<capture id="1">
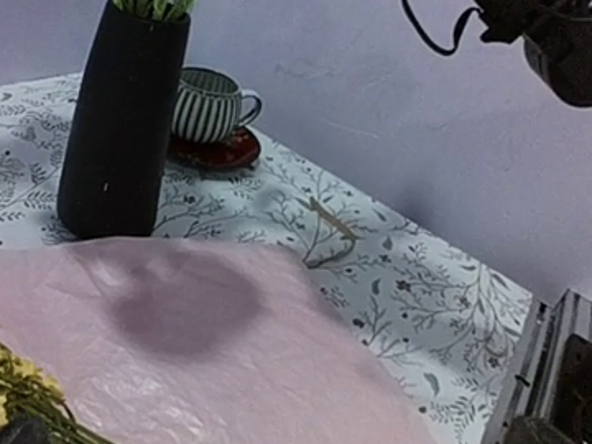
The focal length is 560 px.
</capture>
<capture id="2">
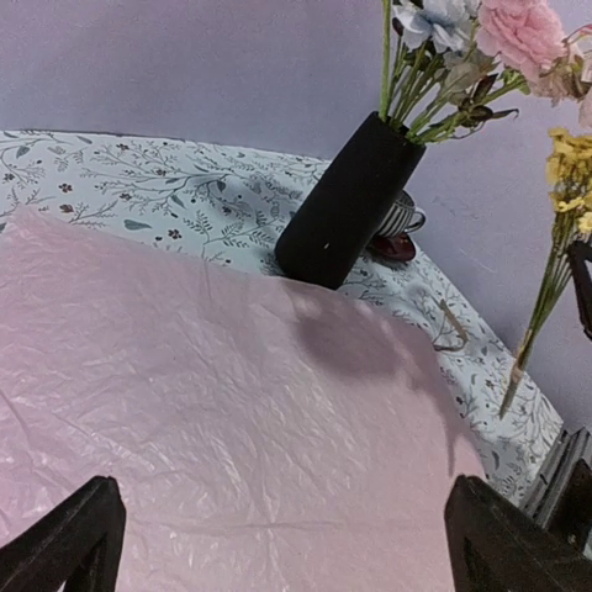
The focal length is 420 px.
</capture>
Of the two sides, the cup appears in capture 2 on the right.
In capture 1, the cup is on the left.
